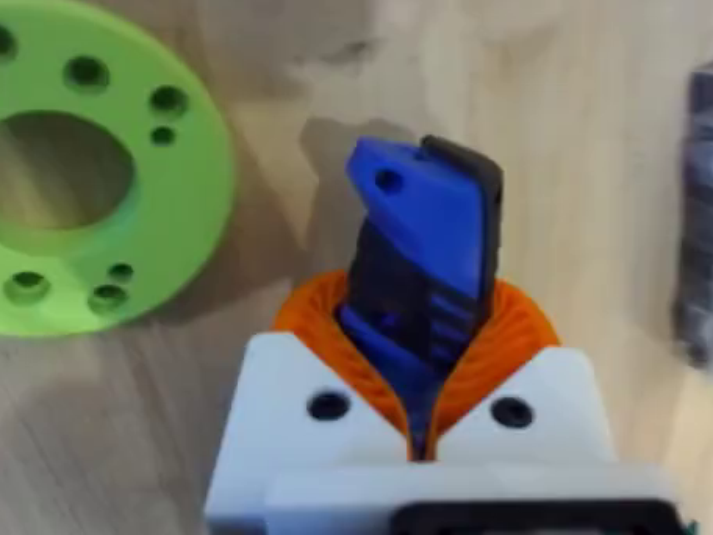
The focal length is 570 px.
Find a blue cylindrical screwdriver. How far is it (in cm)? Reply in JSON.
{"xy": [424, 277], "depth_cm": 15.4}
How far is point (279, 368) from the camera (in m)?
0.127
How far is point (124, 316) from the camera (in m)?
0.162
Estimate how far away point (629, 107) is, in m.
0.262
